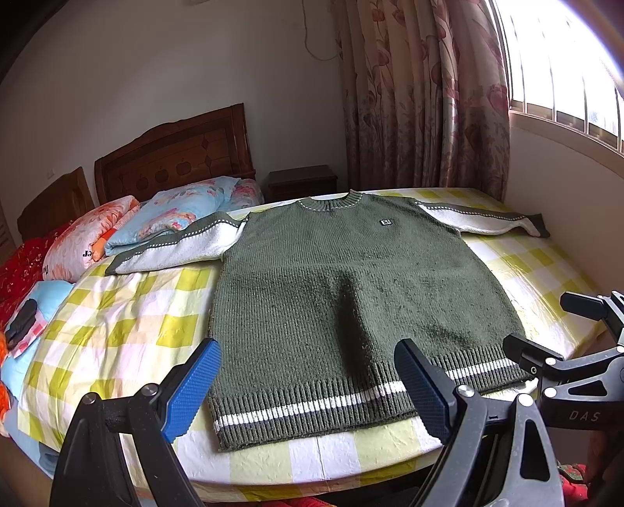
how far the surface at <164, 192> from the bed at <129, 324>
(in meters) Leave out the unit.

1.249

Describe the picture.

A green knit sweater with white details is spread out on a bed with a yellow and white checked sheet, with black gripper jaws in the foreground and pillows, a curtain and a window behind.

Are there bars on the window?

Yes, it has vertical bars.

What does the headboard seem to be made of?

The headboard seems to be made of dark brown wood.

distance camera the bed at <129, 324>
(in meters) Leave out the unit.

0.292

